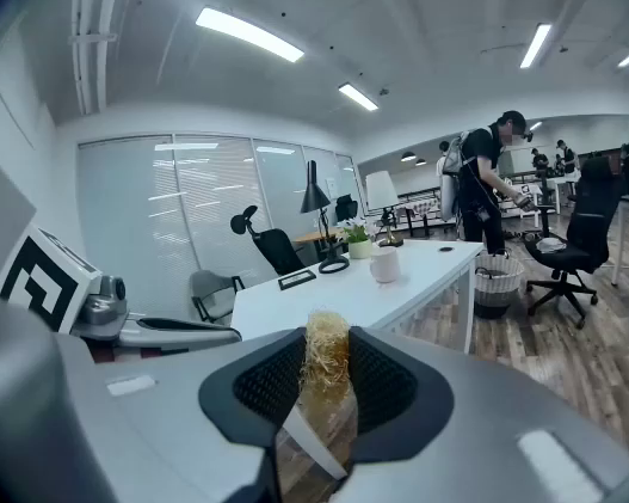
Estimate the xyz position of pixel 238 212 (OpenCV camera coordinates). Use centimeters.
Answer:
(-98.9, -49.6, 222.4)

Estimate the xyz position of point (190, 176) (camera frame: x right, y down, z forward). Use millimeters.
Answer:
(-1465, -848, 1807)

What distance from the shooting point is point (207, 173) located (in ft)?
6.396

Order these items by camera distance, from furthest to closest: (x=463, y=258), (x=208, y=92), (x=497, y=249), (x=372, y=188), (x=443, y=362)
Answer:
1. (x=208, y=92)
2. (x=497, y=249)
3. (x=372, y=188)
4. (x=463, y=258)
5. (x=443, y=362)

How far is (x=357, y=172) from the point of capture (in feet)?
14.429

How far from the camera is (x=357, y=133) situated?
155.19 inches

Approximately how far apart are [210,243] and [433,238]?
3.845 m

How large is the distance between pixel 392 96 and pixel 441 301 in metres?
3.986

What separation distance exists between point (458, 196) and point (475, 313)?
94.0cm

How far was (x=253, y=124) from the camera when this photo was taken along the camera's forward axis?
238.8cm

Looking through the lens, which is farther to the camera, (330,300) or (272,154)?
(272,154)

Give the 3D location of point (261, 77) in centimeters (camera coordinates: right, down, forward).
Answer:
(-83.7, -252.2, 194.9)

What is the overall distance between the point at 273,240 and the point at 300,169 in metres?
2.271

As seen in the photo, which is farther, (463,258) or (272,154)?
(272,154)

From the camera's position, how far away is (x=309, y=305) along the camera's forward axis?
1.708 ft

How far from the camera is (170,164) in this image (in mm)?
1630

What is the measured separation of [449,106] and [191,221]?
484.3 centimetres

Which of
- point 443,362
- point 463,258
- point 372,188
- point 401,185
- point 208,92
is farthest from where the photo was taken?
point 401,185

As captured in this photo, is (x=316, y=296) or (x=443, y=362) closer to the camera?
(x=443, y=362)

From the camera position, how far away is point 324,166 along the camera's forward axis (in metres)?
3.566

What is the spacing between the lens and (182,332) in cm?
11.9

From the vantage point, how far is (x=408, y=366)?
0.055 metres

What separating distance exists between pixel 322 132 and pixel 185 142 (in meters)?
2.924
